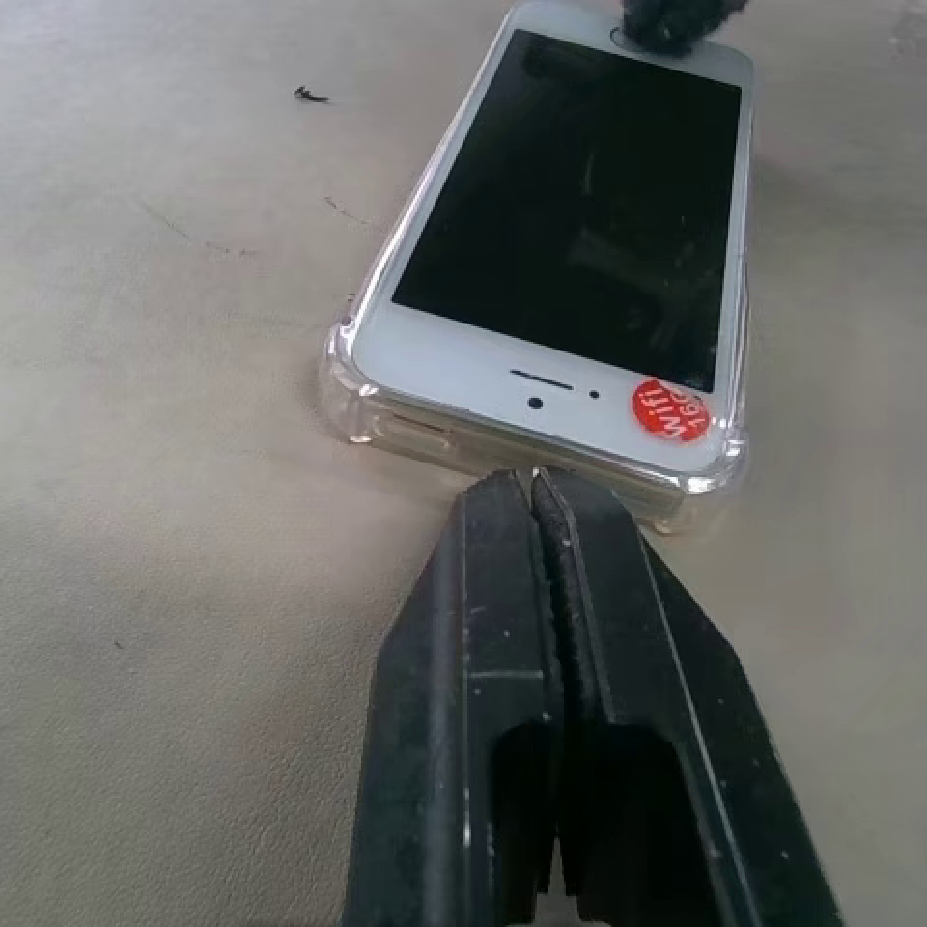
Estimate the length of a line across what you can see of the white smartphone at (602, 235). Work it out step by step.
True size ≈ 5.7 cm
Edges: (420, 183), (743, 275)
Apparent size = √((743 − 420)² + (275 − 183)²) = 336 px
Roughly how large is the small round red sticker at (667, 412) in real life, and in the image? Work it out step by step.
True size ≈ 1.1 cm
Edges: (634, 398), (705, 428)
Apparent size = √((705 − 634)² + (428 − 398)²) = 77 px
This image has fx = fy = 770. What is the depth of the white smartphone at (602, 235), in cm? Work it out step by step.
Depth = focal length × true size / apparent size = 770 × 5.7 / 336 = 13.1 cm
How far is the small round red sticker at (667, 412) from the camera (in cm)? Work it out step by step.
Depth = focal length × true size / apparent size = 770 × 1.1 / 77 = 11.0 cm
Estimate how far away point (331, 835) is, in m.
0.079
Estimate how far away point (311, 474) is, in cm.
10.7
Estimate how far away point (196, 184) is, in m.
0.137
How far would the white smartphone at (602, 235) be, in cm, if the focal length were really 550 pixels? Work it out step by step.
Depth = focal length × true size / apparent size = 550 × 5.7 / 336 = 9.3 cm
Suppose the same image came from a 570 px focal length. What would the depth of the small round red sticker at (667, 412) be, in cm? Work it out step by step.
Depth = focal length × true size / apparent size = 570 × 1.1 / 77 = 8.1 cm
